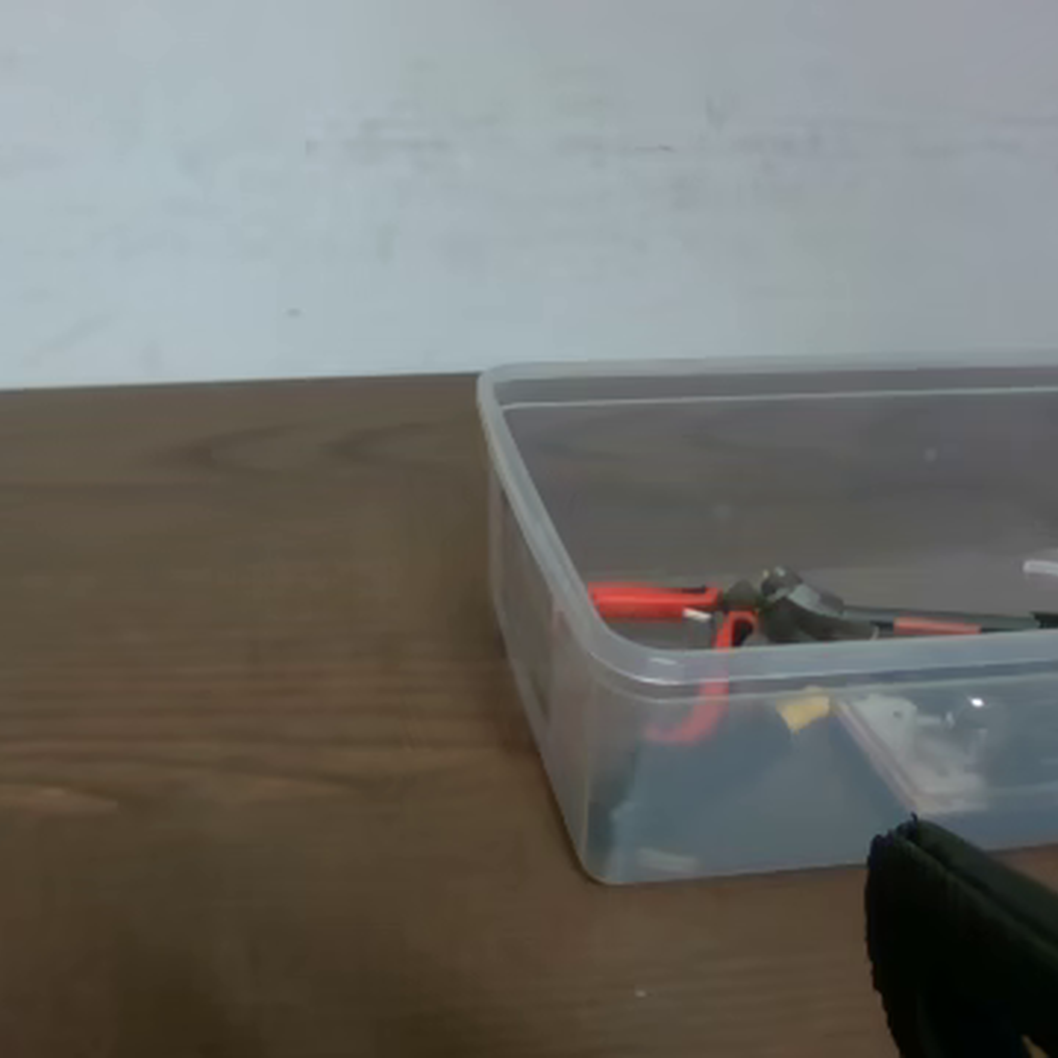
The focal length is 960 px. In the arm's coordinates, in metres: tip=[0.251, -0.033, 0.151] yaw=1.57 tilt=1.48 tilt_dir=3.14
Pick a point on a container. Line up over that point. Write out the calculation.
Container: at (1018, 483)
Where the gripper would land: below the picture
Offset right in the picture ≈ 0.283 m
Offset up in the picture ≈ 0.320 m
Picture right, in the arm's axes = (cos(yaw), sin(yaw)) = (cos(1.57), sin(1.57)) = (0.001, 1.000)
Picture up, in the arm's axes = (-sin(yaw), cos(yaw)) = (-1.000, 0.001)
Move = offset right × picture right + offset up × picture up = 0.283 × (0.001, 1.000) + 0.320 × (-1.000, 0.001) = (-0.320, 0.283) m
New position = tip + move = (0.251, -0.033) + (-0.320, 0.283) = (-0.069, 0.250) m
Distance to move = √((-0.320)² + 0.283²) = 0.427 m
Lined up to begin with (within 0.02 m)? 0.427 ≥ 0.02, so no
